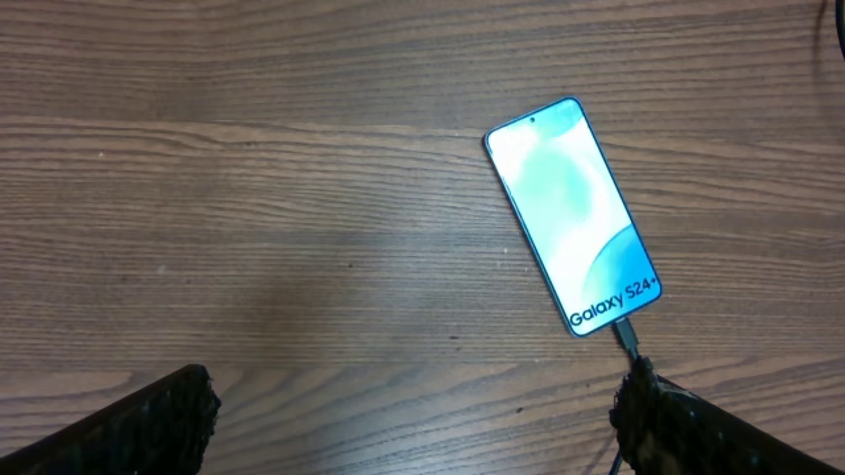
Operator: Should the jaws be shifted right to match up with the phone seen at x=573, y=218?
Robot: Yes.
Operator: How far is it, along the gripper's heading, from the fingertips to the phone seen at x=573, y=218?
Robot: Approximately 8.0 inches.
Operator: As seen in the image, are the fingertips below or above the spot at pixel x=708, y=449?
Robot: Above.
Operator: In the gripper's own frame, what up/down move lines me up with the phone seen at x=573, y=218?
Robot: Down by 1.8 inches.
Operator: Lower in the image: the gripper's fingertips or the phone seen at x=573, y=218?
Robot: The gripper's fingertips.
